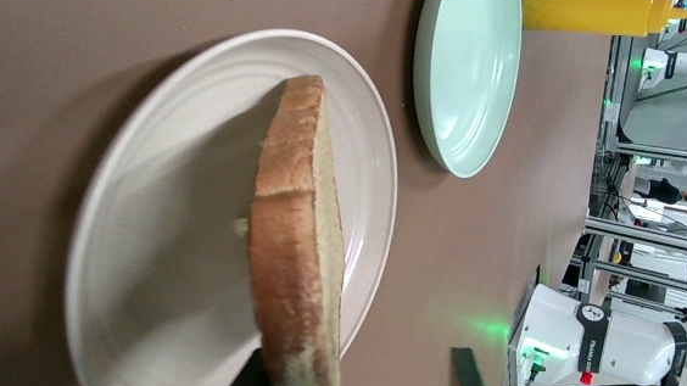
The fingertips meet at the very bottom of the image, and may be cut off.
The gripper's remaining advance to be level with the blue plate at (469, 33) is 10.9 in.
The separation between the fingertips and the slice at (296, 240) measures 2.7 in.
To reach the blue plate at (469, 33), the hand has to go right.
